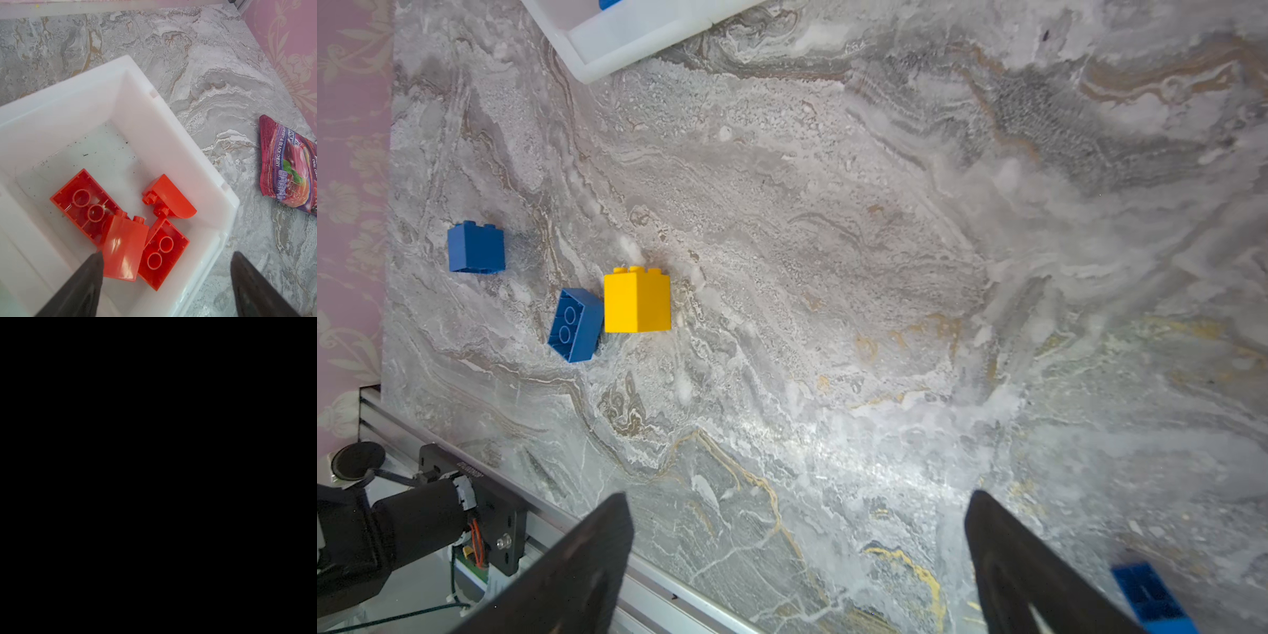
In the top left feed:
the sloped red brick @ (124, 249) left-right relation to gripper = left
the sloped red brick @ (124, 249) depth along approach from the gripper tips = 0.04 m
